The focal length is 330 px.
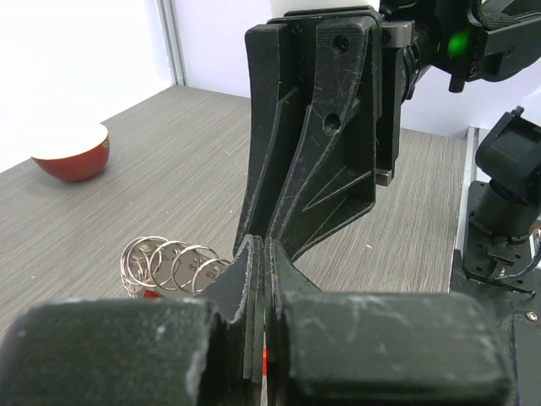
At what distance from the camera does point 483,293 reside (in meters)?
0.358

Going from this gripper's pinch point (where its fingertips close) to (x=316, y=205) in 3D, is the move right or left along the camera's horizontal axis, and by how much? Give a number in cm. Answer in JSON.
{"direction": "right", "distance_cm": 2.6}

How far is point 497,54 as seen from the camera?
214mm

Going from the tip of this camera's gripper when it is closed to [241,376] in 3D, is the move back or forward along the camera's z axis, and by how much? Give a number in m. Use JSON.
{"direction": "back", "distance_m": 0.089}

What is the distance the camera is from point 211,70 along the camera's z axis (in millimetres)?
857

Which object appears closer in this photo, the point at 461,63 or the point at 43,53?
the point at 461,63

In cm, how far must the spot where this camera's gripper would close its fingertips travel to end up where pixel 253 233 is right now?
2.4

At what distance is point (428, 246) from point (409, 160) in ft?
0.683

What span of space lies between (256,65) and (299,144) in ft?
0.158

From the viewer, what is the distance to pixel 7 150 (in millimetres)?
592

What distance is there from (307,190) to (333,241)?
0.277m

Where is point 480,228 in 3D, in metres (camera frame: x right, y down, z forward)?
(0.264, 0.030, 0.414)

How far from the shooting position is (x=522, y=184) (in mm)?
337

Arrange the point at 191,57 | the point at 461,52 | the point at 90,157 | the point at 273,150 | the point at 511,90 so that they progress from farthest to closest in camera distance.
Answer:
the point at 191,57, the point at 511,90, the point at 90,157, the point at 461,52, the point at 273,150

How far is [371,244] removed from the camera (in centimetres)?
41.9

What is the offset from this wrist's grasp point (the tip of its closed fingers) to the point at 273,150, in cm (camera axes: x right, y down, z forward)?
(0.4, -4.6, 2.0)

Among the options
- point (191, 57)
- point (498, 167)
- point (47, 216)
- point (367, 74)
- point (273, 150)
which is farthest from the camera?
point (191, 57)

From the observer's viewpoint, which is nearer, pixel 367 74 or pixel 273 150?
pixel 367 74

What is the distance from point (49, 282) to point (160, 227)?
14.1cm

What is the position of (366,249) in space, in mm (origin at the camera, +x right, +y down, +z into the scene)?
(118, 55, 413)

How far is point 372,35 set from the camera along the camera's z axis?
0.455 feet

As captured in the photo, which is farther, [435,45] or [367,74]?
[435,45]

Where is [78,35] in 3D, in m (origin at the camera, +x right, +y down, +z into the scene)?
(-0.382, -0.334, 0.649)

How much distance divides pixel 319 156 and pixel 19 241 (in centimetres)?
45.7

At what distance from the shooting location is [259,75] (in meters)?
0.170

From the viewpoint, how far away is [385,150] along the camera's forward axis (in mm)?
187

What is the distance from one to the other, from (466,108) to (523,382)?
51.8 cm
